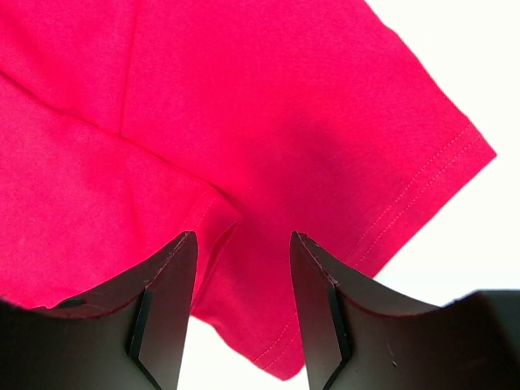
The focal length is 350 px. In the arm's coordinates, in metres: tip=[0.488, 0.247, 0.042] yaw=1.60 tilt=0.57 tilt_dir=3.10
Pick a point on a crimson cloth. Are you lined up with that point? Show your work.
Crimson cloth: at (251, 114)
Going straight down, the gripper lands at: (239, 215)
Error right in the image: about 0.006 m
Error up in the image: about 0.051 m
Image right, in the arm's axes = (cos(yaw), sin(yaw)) = (cos(1.60), sin(1.60)) = (-0.029, 1.000)
Image up, in the arm's axes = (-sin(yaw), cos(yaw)) = (-1.000, -0.029)
Move = error right * image right + error up * image up = 0.006 * (-0.029, 1.000) + 0.051 * (-1.000, -0.029) = (-0.051, 0.005) m
Goal = tip + move = (0.488, 0.247) + (-0.051, 0.005) = (0.437, 0.252) m
Length of the move = sqrt((-0.051)^2 + 0.005^2) = 0.051 m
Lined up (within 0.02 m)? 0.051 >= 0.02, so no
